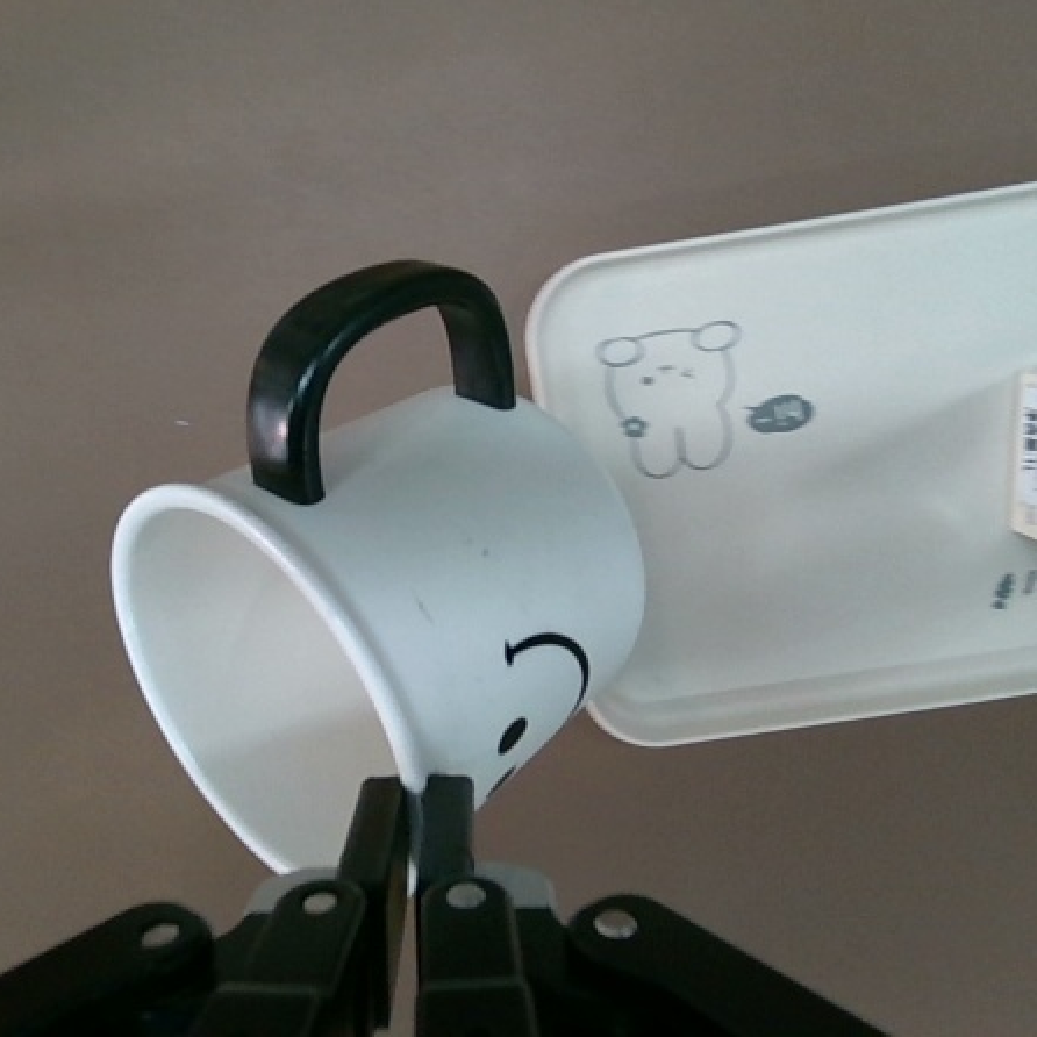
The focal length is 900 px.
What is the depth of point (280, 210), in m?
0.377
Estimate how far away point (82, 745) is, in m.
0.428
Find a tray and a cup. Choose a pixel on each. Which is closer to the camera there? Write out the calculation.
Tray: at (789, 391), depth: about 38.3 cm
Cup: at (412, 619), depth: about 14.3 cm
Depths: 14.3 < 38.3
Closer: cup
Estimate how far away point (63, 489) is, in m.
0.404
